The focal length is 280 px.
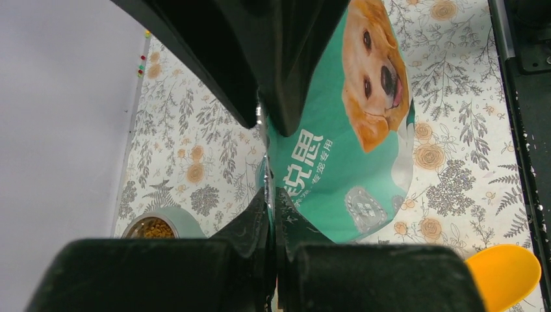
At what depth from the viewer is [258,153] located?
51.7 centimetres

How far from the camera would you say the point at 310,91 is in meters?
0.159

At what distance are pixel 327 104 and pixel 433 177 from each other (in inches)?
12.64

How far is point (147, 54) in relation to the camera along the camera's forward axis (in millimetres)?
708

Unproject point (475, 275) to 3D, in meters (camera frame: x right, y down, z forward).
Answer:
(0.244, 0.143, 0.339)

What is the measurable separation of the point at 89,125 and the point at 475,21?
735 millimetres

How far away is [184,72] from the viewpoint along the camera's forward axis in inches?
24.74

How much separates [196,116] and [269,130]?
0.496m

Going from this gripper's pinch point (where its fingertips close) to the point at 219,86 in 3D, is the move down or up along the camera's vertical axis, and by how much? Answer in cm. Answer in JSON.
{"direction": "up", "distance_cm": 4.7}

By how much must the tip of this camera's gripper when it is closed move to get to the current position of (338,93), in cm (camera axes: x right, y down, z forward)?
(4.0, -5.9, 2.5)

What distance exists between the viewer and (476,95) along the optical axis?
0.421 meters

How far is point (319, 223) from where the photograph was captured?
0.188 meters

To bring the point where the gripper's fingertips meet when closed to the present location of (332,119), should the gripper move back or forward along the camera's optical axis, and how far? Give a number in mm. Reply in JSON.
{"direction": "forward", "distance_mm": 25}

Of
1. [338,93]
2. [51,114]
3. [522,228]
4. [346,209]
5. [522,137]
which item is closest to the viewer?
[338,93]

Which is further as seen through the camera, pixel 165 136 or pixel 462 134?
pixel 165 136

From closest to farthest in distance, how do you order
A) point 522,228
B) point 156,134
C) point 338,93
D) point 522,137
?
point 338,93 < point 522,228 < point 522,137 < point 156,134

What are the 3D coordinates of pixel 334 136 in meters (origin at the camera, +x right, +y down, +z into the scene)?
(0.037, -0.014, 0.178)

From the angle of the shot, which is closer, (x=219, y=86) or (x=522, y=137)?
(x=219, y=86)

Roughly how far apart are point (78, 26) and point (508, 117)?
0.777 metres

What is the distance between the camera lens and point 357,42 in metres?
0.188

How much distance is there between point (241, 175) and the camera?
51.6cm

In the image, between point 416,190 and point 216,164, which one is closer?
point 416,190

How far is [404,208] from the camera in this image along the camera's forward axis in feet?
1.358

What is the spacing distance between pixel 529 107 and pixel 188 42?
49.3 centimetres

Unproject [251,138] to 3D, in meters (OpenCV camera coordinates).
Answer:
(-0.047, -0.038, 0.530)

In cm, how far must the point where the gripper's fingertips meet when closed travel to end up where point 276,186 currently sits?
0.5

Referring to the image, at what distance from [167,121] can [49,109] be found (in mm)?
204
